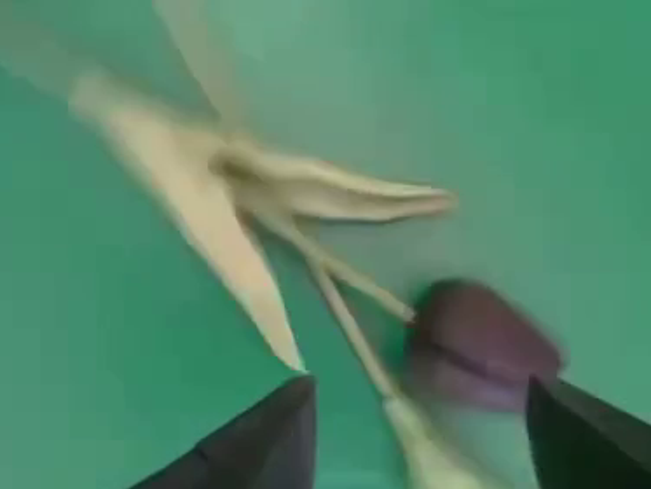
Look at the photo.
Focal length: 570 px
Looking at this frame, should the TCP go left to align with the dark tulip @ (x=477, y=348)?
No.

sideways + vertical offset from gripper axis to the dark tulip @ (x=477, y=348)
It's 0.02 metres to the right and 0.02 metres down in the gripper's frame.

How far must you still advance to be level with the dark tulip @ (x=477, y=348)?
The dark tulip @ (x=477, y=348): 0.07 metres.

